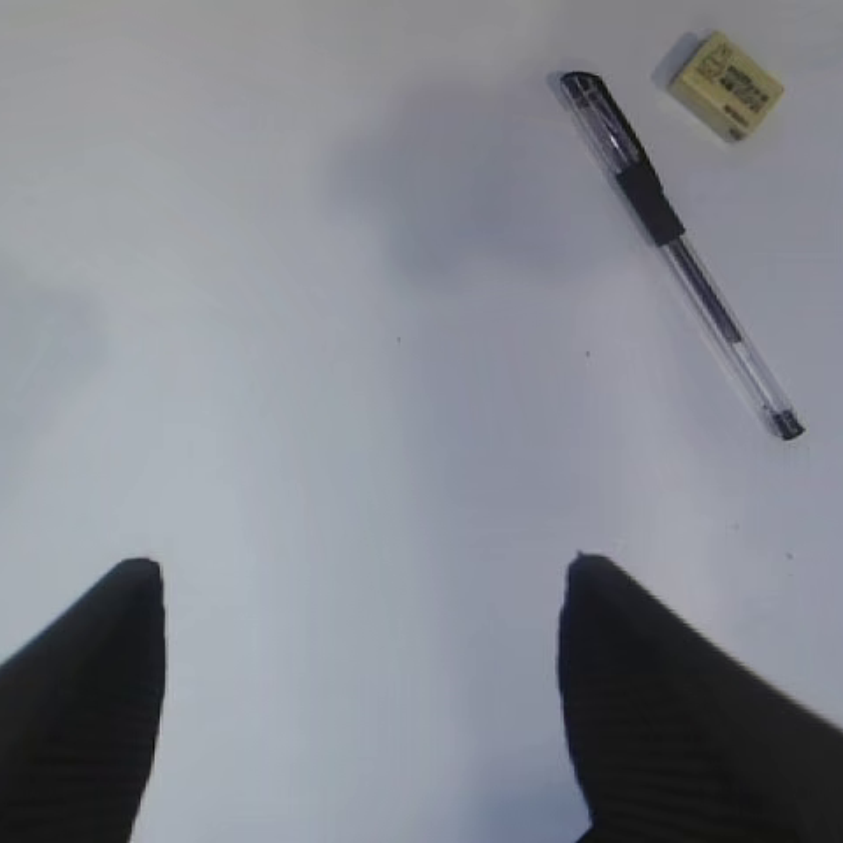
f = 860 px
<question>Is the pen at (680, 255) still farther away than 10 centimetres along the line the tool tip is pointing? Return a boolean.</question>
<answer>True</answer>
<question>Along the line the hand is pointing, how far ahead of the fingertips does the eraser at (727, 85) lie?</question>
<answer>0.217 metres.</answer>
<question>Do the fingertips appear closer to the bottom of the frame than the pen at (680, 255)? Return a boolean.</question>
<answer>True.</answer>
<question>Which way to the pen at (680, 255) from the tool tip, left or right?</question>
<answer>Right.</answer>
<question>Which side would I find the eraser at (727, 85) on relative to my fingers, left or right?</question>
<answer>Right.</answer>
